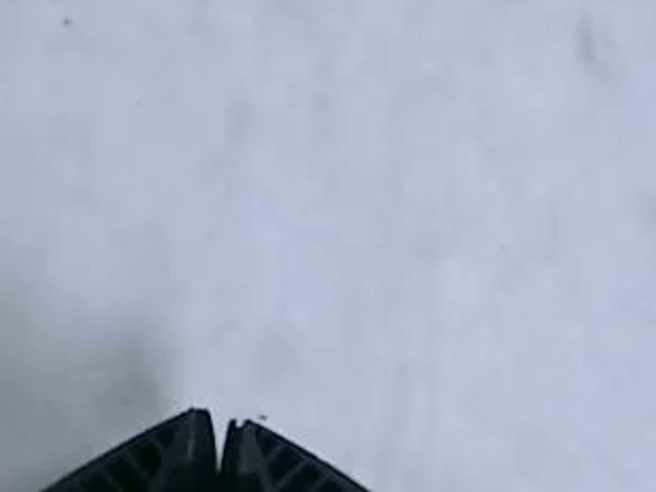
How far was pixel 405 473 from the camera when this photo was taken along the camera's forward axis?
0.521 ft

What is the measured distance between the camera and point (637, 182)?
0.177m

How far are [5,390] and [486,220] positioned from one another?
0.082 m

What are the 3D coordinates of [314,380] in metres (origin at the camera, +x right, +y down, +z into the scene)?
(-0.002, 0.021, 0.154)

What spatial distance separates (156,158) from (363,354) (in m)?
0.046

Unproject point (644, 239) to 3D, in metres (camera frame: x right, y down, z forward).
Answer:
(0.055, -0.001, 0.177)

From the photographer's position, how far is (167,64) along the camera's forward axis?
0.147 metres

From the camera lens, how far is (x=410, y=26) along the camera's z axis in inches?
6.45

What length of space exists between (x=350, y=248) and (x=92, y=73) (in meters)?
0.049

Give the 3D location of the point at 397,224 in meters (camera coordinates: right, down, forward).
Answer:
(0.011, -0.003, 0.161)

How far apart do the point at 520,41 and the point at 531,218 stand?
3.0 centimetres

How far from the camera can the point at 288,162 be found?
0.507 ft

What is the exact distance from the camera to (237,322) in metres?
0.149

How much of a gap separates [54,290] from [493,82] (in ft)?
0.263

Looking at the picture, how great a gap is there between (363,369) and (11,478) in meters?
0.057

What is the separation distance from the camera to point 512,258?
16.5 cm

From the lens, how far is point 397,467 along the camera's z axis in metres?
0.158

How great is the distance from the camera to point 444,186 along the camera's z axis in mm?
165
